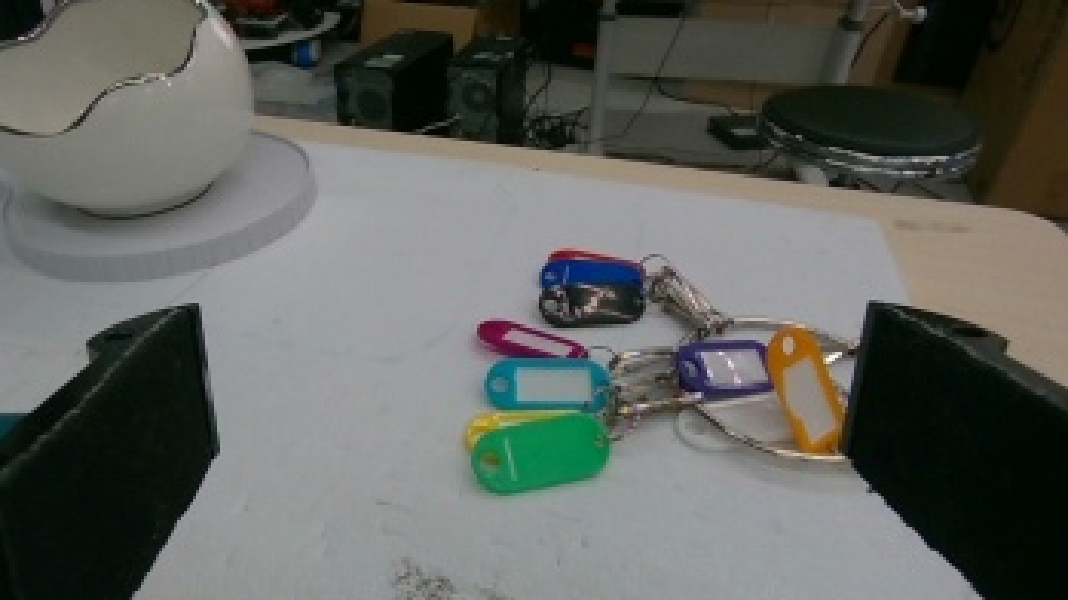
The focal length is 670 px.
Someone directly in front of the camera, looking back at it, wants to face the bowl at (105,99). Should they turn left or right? right
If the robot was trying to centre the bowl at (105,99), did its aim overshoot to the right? yes
